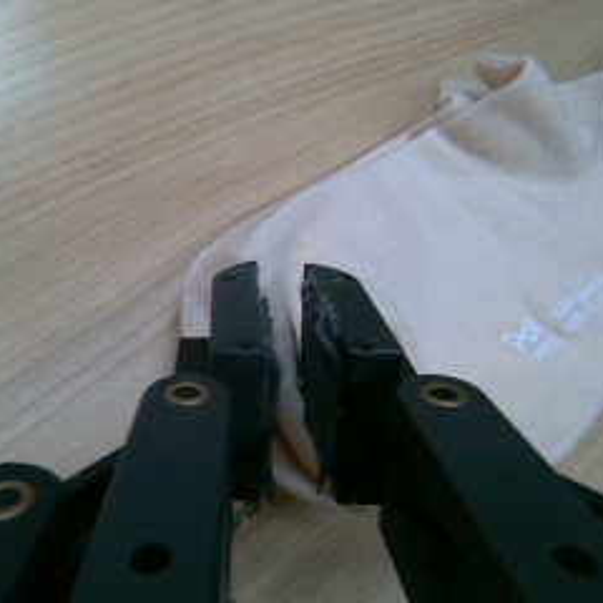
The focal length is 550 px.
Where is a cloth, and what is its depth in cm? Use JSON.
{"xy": [526, 244], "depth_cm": 15.1}
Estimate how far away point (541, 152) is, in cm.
16.5
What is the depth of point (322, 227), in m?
0.13
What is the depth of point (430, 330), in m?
0.12
